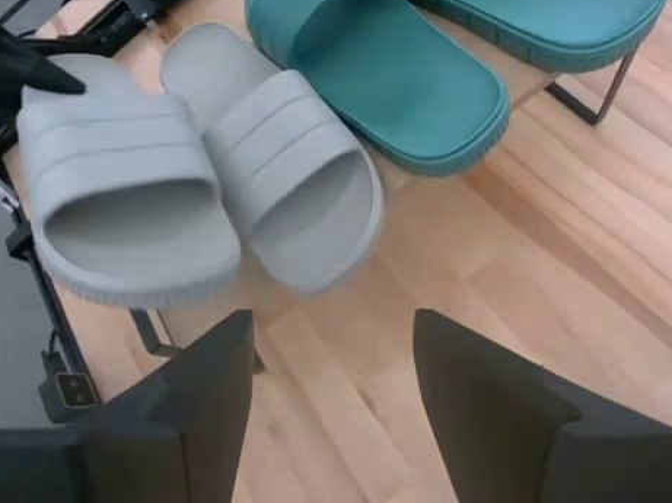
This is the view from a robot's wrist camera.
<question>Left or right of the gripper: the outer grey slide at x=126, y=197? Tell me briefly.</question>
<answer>Left for the outer grey slide at x=126, y=197.</answer>
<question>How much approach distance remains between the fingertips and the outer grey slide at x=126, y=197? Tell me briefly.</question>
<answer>16.7cm along the approach axis.</answer>
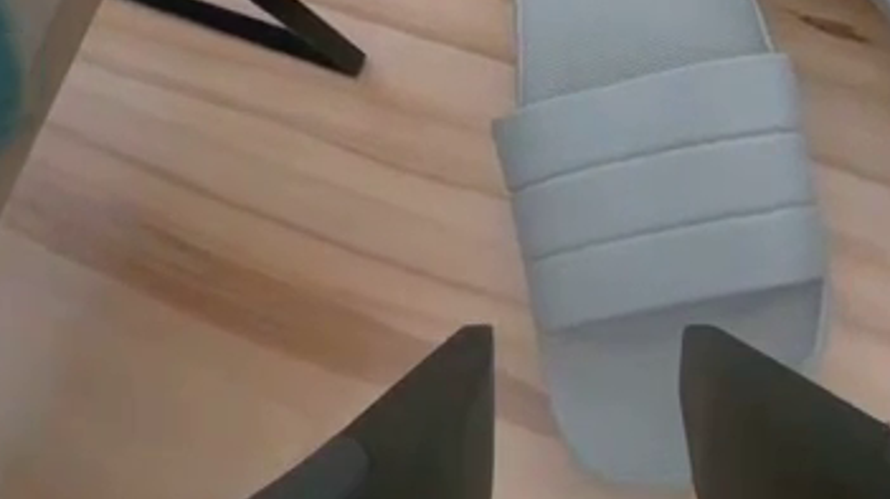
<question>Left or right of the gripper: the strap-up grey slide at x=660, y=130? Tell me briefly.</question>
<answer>Right for the strap-up grey slide at x=660, y=130.</answer>
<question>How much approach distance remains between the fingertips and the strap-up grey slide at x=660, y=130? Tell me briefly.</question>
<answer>14.8cm along the approach axis.</answer>
